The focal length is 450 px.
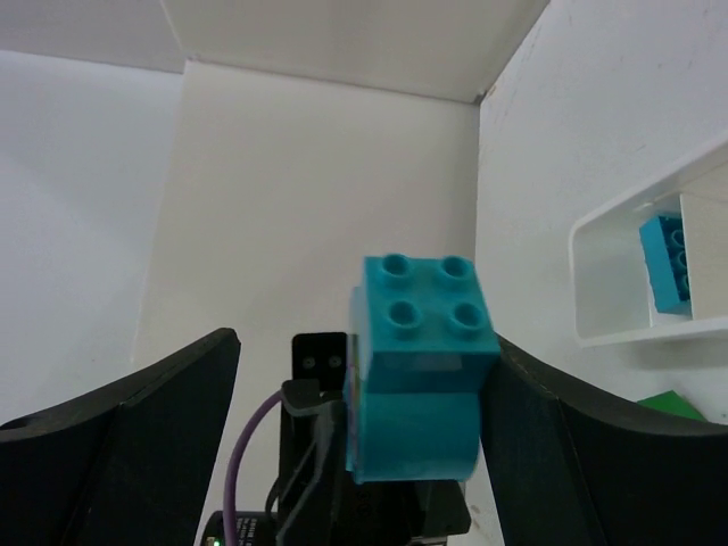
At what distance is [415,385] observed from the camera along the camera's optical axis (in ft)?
0.381

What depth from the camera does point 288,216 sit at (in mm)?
791

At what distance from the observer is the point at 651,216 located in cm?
30.4

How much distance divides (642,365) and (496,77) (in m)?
0.577

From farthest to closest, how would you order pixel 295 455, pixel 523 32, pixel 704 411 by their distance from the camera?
pixel 523 32, pixel 704 411, pixel 295 455

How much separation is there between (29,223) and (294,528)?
0.859 m

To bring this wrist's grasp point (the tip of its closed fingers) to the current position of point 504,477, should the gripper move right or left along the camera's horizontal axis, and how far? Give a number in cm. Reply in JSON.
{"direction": "right", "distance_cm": 3.9}

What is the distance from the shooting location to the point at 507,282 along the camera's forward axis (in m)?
0.613

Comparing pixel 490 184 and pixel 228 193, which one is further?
pixel 228 193

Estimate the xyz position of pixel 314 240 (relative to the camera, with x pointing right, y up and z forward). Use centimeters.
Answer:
(-9.1, 6.3, 79.0)

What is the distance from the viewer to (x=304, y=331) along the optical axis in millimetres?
765

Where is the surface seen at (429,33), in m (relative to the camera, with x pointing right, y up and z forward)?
(0.096, 0.371, 0.681)

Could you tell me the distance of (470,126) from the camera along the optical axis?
863 millimetres

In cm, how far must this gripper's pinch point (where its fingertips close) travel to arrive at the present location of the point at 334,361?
17.2

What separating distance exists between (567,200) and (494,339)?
0.420 meters

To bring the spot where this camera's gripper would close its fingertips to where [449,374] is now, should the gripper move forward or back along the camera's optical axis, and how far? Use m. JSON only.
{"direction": "back", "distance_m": 0.035}

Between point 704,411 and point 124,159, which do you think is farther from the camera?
point 124,159

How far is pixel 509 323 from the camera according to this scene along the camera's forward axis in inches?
23.48

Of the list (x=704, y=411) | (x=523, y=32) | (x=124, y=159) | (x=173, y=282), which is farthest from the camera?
(x=124, y=159)

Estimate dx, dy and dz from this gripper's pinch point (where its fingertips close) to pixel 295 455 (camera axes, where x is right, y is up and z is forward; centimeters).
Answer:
(-3.2, -7.6, 8.8)

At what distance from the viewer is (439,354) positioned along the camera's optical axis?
0.109 meters

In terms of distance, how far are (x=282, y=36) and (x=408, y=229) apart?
0.384m

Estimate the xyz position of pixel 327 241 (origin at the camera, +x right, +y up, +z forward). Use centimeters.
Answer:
(-6.9, 6.1, 79.3)

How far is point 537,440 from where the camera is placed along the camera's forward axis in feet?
0.287

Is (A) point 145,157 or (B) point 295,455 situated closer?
(B) point 295,455

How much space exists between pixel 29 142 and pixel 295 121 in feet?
1.610

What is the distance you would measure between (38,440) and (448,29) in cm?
74.1
